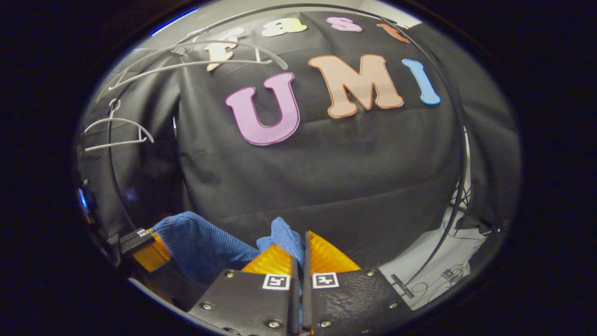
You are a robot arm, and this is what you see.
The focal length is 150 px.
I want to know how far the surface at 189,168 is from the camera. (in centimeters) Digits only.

53.1

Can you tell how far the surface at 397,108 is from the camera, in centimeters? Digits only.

45.2

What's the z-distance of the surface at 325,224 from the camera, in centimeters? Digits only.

55.5

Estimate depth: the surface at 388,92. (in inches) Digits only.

17.3

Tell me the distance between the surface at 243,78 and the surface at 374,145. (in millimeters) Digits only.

609

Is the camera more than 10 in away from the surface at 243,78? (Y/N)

Y

